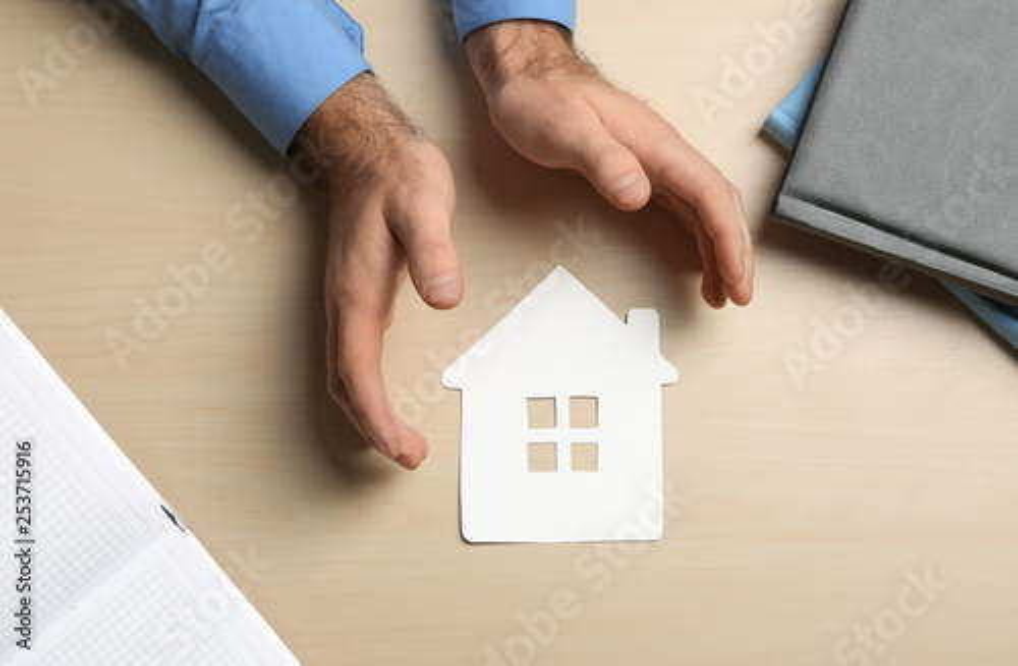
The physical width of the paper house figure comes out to one hundred twenty-eight millimetres.
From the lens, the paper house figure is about seven hundred forty-one millimetres away.
